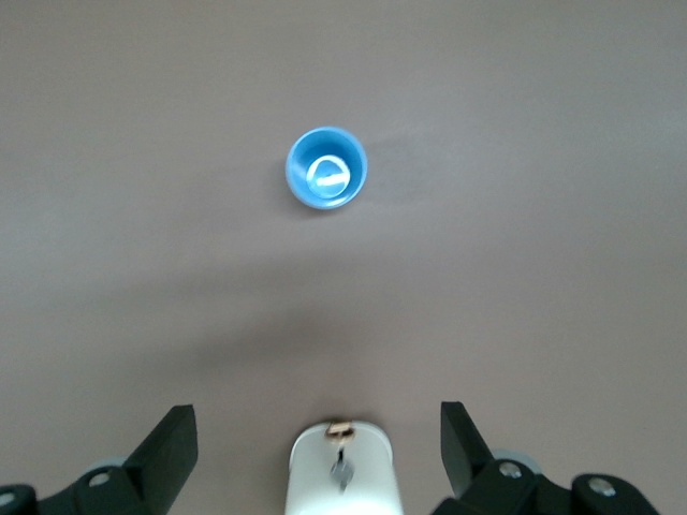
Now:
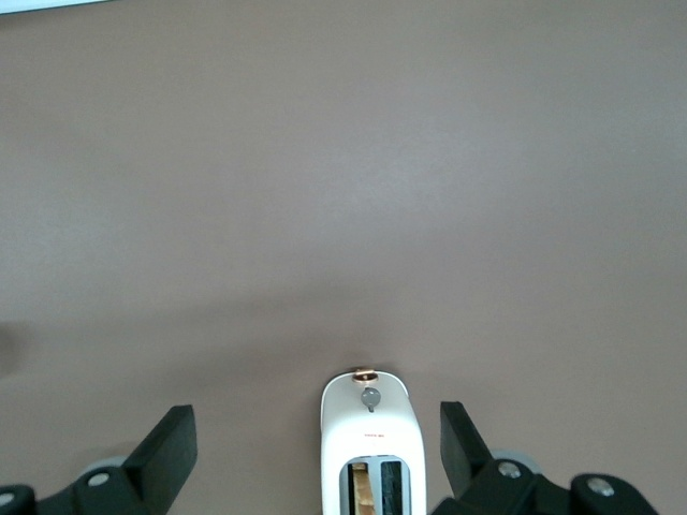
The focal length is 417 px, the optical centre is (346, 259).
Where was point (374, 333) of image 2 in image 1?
[351, 379]
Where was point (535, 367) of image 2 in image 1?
[538, 418]
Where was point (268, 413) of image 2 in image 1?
[231, 468]
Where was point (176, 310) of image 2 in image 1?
[121, 352]
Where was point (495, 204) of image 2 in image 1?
[495, 231]
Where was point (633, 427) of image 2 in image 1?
[651, 486]
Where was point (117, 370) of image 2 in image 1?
[54, 420]
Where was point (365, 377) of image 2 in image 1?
[340, 434]
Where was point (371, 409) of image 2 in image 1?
[343, 486]
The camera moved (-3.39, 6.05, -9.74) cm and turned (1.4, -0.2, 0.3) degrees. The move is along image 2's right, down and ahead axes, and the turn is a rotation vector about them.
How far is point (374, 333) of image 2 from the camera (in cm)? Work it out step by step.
Match in image 1: (351, 379)
Lens distortion: small
Without the rotation = (351, 379) rotated by (-1.4, 0.2, -0.3) degrees = (353, 390)
Parallax in y = 390 - 333 = 57 px
Pixels from centre = 390 - 259 = 131 px
Depth = (focal length * move down - pixels from centre * move ahead) / parallax = (417 * 6.05 - 131 * (-9.74)) / 57 = (2522.85 - (-1275.94)) / 57 = 3798.79 / 57 = 66.6 cm
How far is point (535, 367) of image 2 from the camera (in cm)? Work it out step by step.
Match in image 1: (538, 418)
Lens distortion: small
Without the rotation = (538, 418) rotated by (-1.4, 0.2, -0.3) degrees = (543, 429)
Parallax in y = 429 - 367 = 62 px
Pixels from centre = 429 - 259 = 170 px
Depth = (focal length * move down - pixels from centre * move ahead) / parallax = (417 * 6.05 - 170 * (-9.74)) / 62 = (2522.85 - (-1655.8)) / 62 = 4178.65 / 62 = 67.4 cm
